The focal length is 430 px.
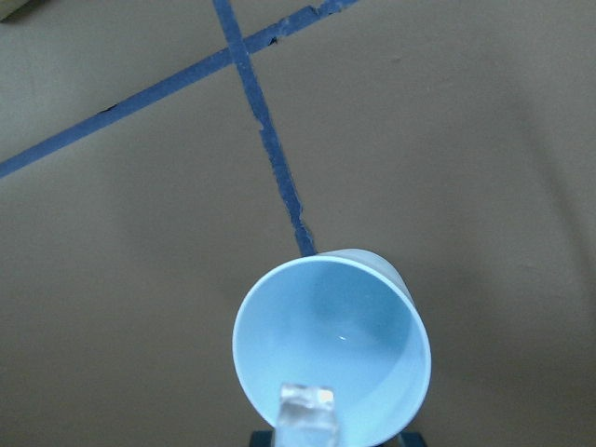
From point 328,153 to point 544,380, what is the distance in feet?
0.532

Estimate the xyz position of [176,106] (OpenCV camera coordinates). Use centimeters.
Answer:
(-7.4, -7.0, 26.0)

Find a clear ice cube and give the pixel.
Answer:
(306,414)

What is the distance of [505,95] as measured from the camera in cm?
21.0

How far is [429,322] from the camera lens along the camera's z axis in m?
0.231

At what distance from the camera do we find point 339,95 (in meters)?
0.232

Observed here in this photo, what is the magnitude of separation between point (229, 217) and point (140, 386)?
0.134 m

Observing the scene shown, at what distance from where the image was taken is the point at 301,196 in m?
0.244

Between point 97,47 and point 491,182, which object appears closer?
point 491,182

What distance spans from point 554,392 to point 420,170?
0.431ft

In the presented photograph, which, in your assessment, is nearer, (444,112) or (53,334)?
(444,112)

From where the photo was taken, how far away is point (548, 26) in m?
0.202

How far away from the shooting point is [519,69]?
20.7cm

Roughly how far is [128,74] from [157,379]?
0.645 feet

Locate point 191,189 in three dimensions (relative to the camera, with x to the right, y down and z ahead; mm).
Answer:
(-66, -20, 263)

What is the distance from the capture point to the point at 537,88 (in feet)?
0.676

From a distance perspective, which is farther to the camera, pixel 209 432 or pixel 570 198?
pixel 209 432

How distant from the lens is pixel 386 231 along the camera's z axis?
0.764 feet
